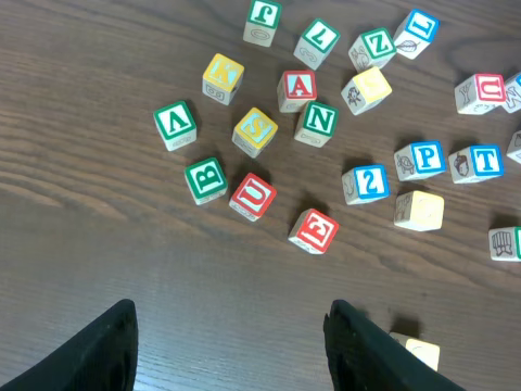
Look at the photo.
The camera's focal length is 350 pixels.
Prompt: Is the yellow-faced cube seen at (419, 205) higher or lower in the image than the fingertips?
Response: higher

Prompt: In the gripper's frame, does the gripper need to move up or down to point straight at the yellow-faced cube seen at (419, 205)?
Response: down

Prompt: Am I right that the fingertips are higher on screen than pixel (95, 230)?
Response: no

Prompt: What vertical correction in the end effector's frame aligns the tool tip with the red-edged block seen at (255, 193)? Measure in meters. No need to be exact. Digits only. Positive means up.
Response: -0.06

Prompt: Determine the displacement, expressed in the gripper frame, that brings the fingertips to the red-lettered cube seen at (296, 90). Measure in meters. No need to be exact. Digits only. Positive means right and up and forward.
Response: (0.06, 0.02, 0.27)

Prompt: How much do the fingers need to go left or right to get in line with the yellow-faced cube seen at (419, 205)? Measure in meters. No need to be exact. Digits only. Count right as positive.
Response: 0.17

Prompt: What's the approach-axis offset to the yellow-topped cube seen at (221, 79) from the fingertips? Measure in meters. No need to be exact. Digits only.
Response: 0.27

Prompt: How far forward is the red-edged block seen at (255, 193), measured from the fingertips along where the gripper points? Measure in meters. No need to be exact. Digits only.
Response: 0.21

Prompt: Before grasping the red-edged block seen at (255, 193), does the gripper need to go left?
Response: no

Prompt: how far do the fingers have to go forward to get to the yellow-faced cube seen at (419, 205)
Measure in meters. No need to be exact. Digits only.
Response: 0.21

